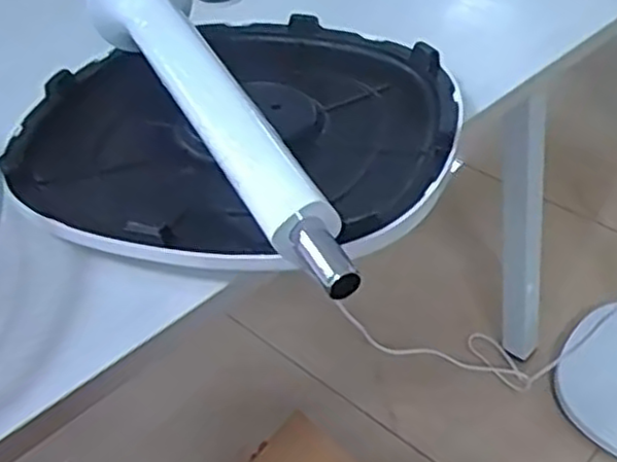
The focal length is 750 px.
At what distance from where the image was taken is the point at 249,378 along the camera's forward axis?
142.8cm

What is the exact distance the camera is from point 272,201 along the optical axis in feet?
1.629

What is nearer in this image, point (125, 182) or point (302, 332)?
point (125, 182)

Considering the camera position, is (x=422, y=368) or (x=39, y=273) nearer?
(x=39, y=273)

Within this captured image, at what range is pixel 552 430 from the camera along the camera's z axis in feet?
4.371

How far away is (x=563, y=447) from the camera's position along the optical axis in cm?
132.0

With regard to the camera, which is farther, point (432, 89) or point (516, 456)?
point (516, 456)

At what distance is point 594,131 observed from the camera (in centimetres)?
196.1

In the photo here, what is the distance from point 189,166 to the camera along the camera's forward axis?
0.652m

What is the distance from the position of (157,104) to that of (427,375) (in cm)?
88.1

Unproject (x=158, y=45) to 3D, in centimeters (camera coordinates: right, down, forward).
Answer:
(-13.1, -16.2, 65.5)

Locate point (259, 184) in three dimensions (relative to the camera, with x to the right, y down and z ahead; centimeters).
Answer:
(-3.4, -3.2, 51.6)

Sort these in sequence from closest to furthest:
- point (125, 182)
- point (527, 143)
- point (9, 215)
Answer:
point (9, 215)
point (125, 182)
point (527, 143)

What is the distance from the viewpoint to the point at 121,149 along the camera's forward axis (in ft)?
2.243

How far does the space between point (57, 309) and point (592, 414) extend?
1.048 meters

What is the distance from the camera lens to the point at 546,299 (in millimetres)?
2203

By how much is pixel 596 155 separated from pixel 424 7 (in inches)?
37.13

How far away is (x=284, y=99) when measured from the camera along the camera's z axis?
73.5 centimetres

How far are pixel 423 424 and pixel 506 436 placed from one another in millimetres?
148

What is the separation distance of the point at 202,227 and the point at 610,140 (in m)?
1.674

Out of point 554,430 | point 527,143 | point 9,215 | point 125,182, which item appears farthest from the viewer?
point 554,430

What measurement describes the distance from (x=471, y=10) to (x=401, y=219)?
832mm

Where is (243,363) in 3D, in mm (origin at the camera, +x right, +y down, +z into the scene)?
(-121, 247, 1414)
